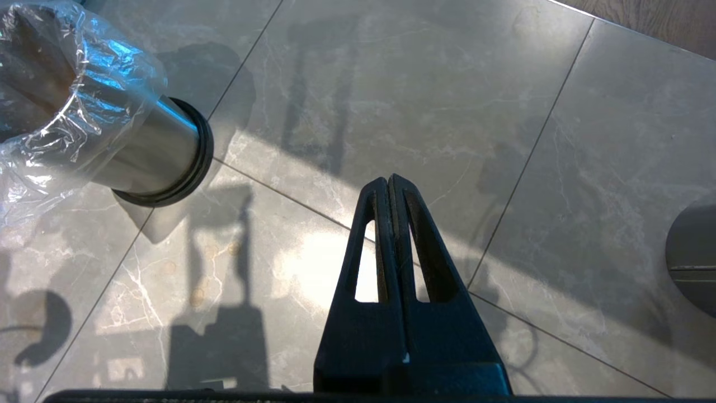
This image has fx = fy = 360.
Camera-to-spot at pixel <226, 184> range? 0.689 meters
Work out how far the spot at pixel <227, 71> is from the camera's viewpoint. 0.729 meters
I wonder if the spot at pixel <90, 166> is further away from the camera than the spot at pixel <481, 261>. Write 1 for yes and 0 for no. 0
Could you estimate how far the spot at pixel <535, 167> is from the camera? 0.641 meters
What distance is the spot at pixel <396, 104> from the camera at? 0.686 meters
